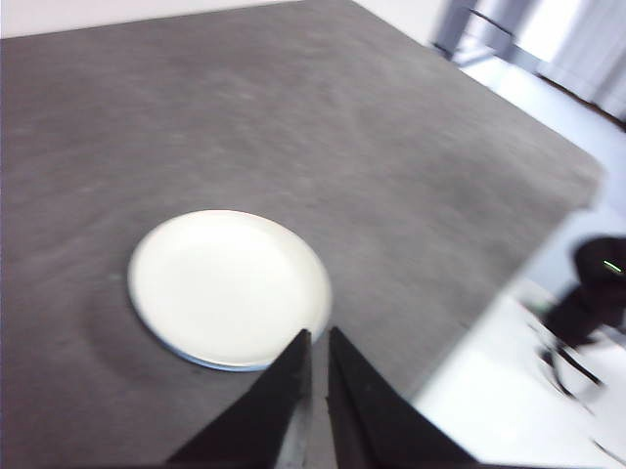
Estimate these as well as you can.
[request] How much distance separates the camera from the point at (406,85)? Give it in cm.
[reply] ~93.4 centimeters
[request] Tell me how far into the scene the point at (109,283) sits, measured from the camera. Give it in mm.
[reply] ~465 millimeters
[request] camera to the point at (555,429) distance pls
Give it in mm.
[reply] ~479 millimeters
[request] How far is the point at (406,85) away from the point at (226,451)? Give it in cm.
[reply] ~95.2 centimeters
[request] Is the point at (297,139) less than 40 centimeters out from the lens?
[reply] no
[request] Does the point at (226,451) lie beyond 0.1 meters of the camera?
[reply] no
